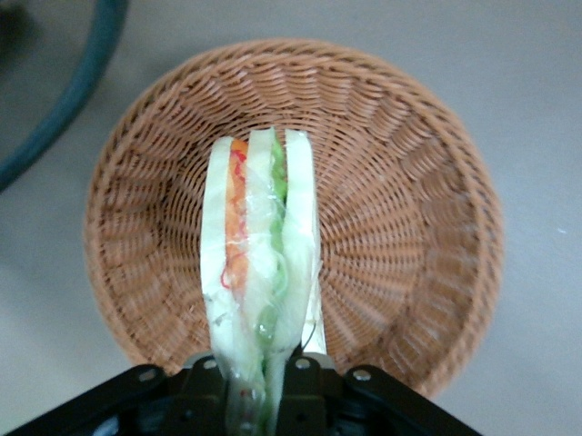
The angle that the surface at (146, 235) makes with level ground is 60 deg.
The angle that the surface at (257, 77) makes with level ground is 60 deg.
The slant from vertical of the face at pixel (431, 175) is 27 deg.
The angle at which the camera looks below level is 76 deg.
